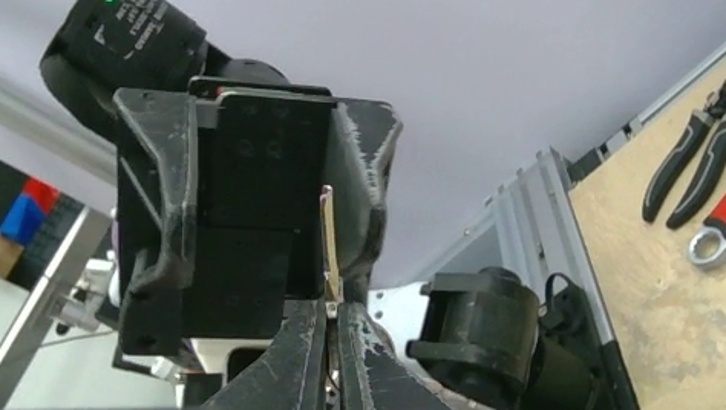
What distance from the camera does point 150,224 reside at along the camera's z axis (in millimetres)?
217

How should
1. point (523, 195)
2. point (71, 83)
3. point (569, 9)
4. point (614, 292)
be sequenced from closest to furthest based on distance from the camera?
point (71, 83) → point (614, 292) → point (569, 9) → point (523, 195)

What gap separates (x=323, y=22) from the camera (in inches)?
25.25

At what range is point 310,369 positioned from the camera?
9.8 centimetres

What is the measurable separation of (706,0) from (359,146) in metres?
0.563

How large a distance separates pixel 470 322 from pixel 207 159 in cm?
26.4

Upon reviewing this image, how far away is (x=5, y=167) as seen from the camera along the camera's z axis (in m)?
1.100

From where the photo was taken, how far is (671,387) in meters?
0.459

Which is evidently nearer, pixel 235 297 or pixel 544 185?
pixel 235 297

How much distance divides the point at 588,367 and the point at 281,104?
0.380 metres

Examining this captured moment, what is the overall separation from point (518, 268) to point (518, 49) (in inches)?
8.44

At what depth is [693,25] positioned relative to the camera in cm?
62.9

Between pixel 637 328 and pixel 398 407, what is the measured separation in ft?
1.570

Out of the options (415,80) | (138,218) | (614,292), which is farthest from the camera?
(415,80)

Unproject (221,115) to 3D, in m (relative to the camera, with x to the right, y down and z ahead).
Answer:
(-0.046, -0.029, 0.216)

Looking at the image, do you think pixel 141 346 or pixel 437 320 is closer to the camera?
pixel 141 346

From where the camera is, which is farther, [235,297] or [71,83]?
[71,83]

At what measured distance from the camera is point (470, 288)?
453mm

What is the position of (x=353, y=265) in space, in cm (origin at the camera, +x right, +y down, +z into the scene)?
(-0.3, 1.5, 17.1)

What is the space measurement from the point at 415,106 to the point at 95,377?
2.591 meters

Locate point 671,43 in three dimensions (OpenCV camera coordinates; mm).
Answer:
(295, -155, 642)

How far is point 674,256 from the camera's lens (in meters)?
0.514

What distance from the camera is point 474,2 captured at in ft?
2.050
